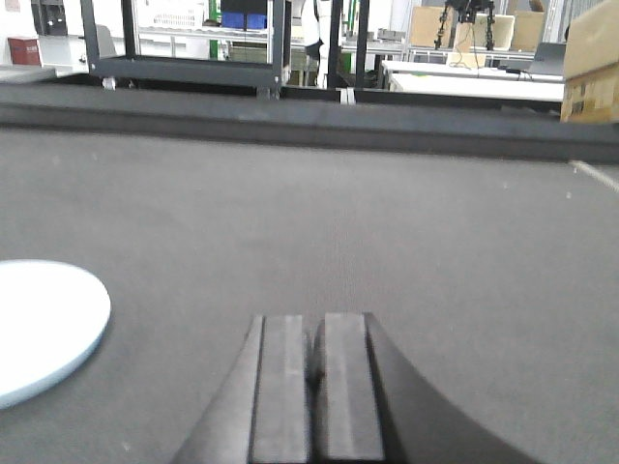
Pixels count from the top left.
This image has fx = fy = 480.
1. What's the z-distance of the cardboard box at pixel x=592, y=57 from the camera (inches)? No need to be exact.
43 inches
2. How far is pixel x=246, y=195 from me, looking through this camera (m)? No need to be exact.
0.73 meters
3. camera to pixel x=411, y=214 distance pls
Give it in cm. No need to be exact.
70 centimeters
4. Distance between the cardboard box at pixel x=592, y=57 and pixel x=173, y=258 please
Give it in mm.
1061 millimeters
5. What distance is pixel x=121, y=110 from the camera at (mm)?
987 millimeters
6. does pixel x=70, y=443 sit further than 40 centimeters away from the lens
no
